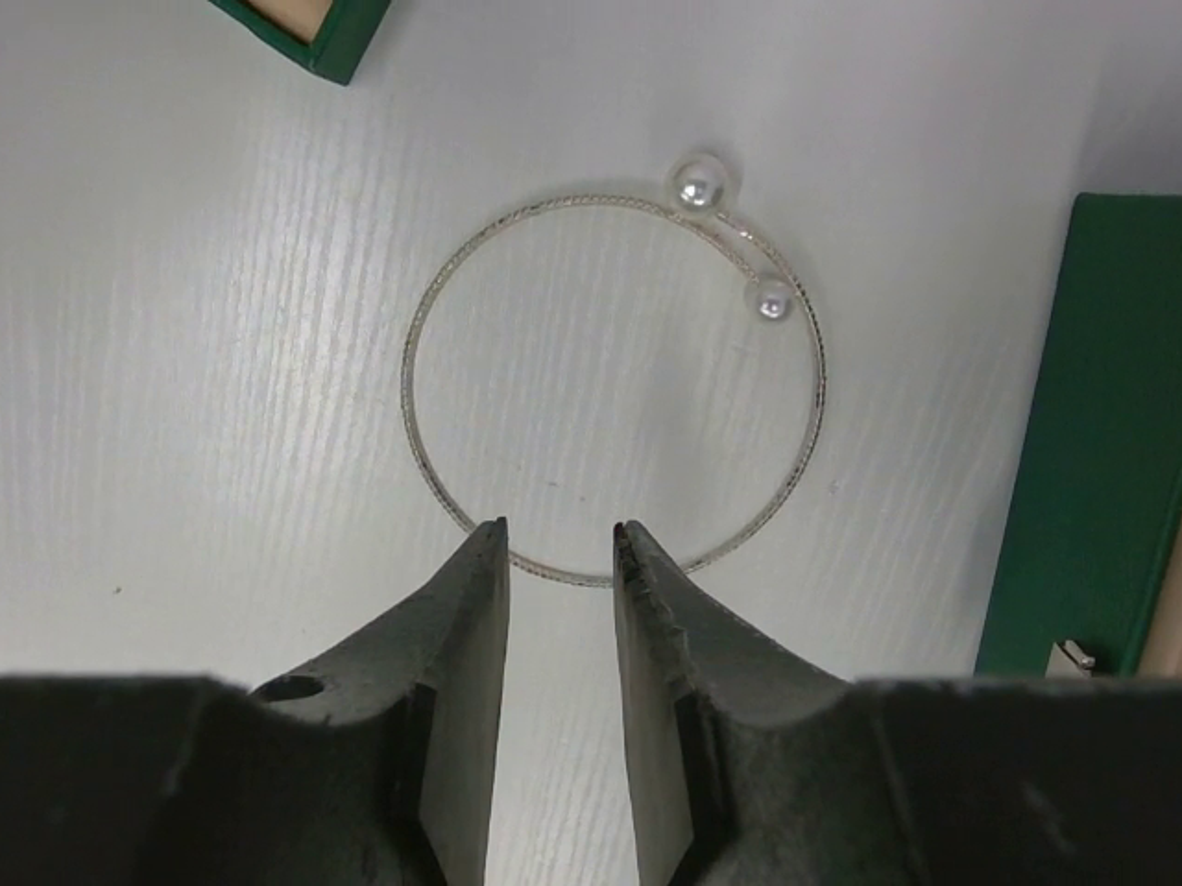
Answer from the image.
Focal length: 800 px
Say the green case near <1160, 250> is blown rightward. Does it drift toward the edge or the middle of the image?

The edge.

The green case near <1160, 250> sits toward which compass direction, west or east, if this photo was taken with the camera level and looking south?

West.

